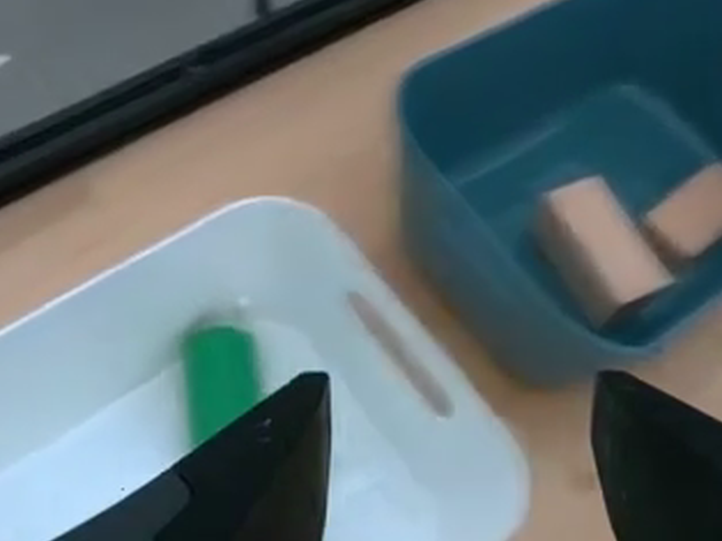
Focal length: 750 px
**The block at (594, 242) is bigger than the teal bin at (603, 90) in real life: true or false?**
false

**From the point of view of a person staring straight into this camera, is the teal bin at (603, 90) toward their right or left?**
left

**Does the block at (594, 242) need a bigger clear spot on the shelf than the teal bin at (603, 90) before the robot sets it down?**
no

